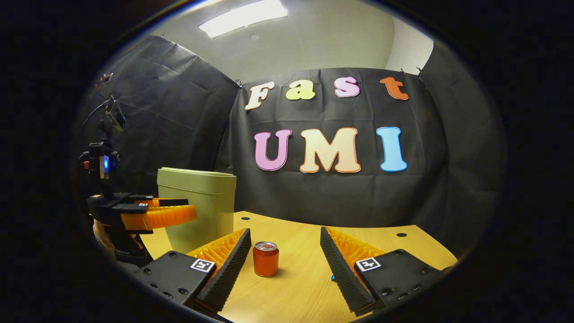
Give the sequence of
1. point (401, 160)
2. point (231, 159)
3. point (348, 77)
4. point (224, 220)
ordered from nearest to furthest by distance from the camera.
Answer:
1. point (224, 220)
2. point (401, 160)
3. point (348, 77)
4. point (231, 159)

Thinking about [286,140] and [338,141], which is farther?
[286,140]

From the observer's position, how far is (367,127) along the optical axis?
71.2 cm

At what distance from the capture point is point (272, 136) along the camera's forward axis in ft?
3.284

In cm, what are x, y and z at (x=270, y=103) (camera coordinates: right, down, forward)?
(-9.2, -65.0, 104.1)

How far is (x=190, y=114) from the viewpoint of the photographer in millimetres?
845

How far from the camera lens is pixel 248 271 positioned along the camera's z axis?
30.5cm

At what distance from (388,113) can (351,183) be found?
1.839 feet

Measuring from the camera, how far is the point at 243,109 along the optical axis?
3.819 feet

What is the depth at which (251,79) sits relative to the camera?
1205 millimetres

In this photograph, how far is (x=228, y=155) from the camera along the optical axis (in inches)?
45.67

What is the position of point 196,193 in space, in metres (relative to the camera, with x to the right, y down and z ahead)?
(-0.193, 0.044, 0.288)

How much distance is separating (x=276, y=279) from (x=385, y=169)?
76.0cm

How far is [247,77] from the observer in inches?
48.06

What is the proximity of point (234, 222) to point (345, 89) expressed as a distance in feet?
3.932

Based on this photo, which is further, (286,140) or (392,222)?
(286,140)

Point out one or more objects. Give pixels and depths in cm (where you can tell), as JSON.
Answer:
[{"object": "desktop", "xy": [305, 287]}, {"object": "bin", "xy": [199, 206], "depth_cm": 29.0}, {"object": "pop can", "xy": [265, 259], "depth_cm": 28.2}]

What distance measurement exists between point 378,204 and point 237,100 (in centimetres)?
147.8
